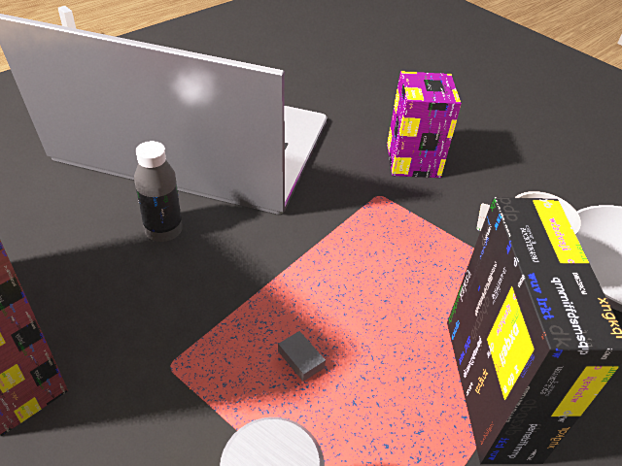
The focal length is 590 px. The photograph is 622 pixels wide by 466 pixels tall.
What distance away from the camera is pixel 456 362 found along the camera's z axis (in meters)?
0.611

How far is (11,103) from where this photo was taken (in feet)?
2.926

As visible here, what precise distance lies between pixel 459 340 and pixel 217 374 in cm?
24.6

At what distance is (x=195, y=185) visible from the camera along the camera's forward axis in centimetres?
75.5

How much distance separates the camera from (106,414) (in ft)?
1.808

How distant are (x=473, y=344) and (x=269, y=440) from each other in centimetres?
23.1

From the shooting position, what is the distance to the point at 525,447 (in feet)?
1.685

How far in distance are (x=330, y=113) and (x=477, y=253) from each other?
1.450ft

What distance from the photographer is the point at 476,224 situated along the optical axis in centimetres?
76.2

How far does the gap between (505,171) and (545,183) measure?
5.6 centimetres

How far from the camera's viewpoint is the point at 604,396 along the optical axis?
1.949 ft

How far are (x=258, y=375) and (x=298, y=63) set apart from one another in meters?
0.617

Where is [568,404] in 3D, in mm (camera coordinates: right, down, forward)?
(201, 134, 462)

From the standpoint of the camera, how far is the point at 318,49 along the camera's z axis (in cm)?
106.3

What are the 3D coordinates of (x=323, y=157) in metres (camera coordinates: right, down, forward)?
(0.017, -0.107, 0.842)

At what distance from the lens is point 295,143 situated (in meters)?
0.843

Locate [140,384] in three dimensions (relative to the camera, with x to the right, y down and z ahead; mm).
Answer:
(-165, 147, 574)
